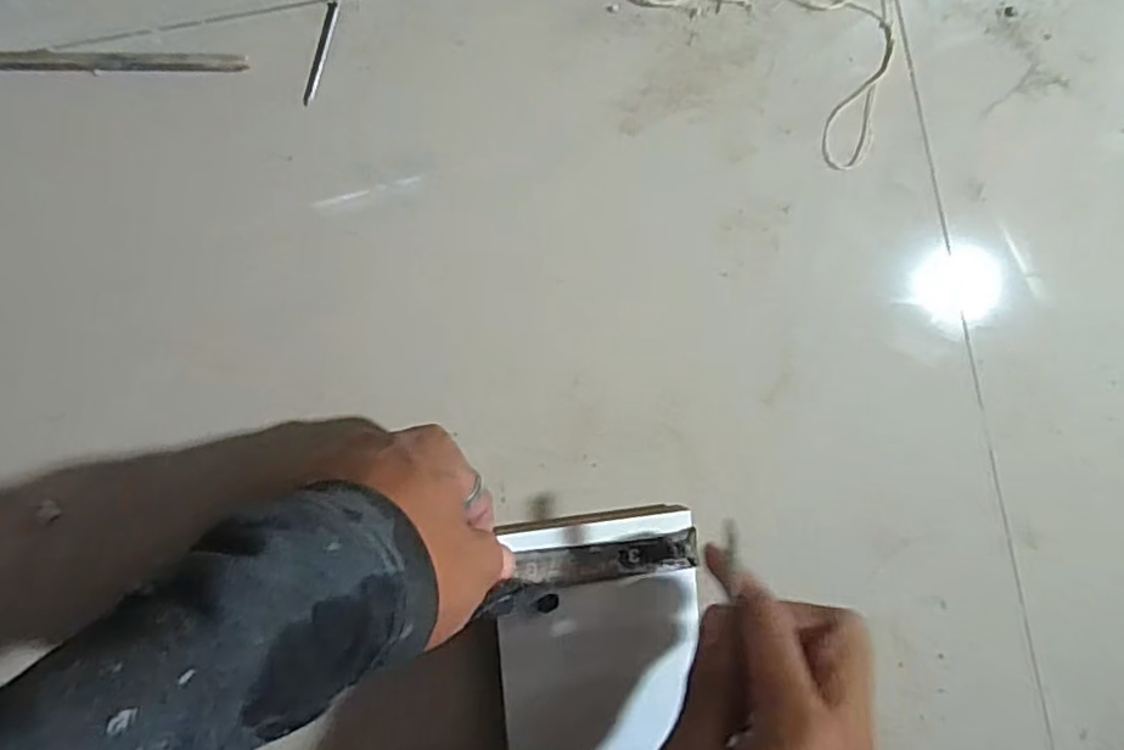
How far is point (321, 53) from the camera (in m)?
0.322
